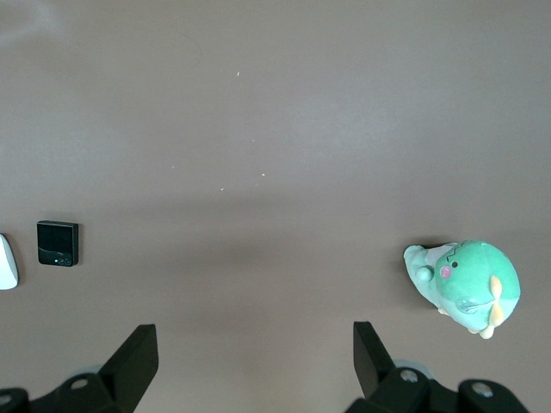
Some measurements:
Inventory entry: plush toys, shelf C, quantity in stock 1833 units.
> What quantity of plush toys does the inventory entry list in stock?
The inventory entry lists 1833 units in stock.
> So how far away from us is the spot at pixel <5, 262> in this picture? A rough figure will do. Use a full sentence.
The distance from the camera to the spot at pixel <5, 262> is 25 inches.
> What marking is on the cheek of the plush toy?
A round pink spot
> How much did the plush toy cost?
I can't tell the price of the plush toy from a photo.
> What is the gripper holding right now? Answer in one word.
Nothing
